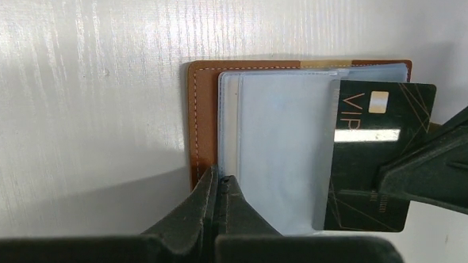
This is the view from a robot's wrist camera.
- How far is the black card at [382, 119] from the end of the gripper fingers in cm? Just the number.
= 8.9
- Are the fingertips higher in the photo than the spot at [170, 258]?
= yes
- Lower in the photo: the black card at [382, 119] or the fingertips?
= the fingertips
